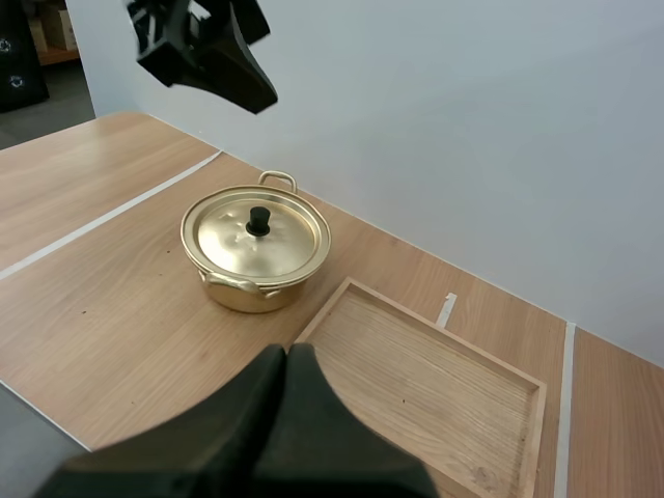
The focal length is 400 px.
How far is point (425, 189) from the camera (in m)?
0.56
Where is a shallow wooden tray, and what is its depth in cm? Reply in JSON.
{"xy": [458, 407], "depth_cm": 42.2}
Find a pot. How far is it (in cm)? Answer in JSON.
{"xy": [256, 241], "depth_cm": 44.5}
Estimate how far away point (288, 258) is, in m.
0.44
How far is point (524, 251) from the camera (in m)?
0.54
